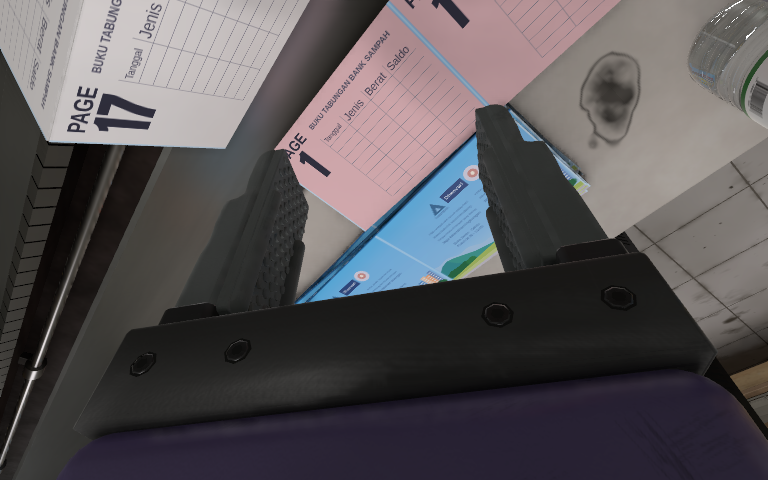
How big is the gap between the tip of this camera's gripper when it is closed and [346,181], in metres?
0.209

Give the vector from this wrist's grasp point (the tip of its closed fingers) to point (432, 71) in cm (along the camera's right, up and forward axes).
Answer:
(3.6, 9.5, 14.2)

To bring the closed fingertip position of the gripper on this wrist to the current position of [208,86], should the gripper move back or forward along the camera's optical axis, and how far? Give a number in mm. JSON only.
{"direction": "forward", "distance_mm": 106}

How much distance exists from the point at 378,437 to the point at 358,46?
11.31 inches

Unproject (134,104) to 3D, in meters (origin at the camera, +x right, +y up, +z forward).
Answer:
(-0.148, 0.080, 0.235)

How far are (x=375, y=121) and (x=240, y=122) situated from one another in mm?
105

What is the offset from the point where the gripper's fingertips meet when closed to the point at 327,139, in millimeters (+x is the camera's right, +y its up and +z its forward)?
(-48, 54, 181)

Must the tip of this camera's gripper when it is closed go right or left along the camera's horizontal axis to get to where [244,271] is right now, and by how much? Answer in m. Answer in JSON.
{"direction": "left", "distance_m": 0.035}

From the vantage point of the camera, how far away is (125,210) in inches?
12.61

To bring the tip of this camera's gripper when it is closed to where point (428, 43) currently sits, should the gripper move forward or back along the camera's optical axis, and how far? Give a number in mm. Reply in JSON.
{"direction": "forward", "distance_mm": 131}

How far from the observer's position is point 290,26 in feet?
0.840

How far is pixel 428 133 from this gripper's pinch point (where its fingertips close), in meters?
0.185

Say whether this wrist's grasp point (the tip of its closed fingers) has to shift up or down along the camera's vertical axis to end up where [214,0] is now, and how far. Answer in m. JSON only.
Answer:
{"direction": "up", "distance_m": 0.099}

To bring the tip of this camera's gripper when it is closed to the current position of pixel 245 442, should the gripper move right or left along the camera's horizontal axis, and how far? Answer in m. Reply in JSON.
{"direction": "left", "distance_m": 0.019}

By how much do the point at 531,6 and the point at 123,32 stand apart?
244 mm

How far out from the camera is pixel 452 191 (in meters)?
0.349

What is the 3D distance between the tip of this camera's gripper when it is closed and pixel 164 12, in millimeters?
151

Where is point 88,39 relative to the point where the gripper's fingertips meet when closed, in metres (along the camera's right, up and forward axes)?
(-0.143, 0.067, 0.041)

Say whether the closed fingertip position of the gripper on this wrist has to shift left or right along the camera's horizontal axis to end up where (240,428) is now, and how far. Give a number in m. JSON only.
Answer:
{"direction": "left", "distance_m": 0.021}

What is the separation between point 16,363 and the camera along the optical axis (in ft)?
1.477
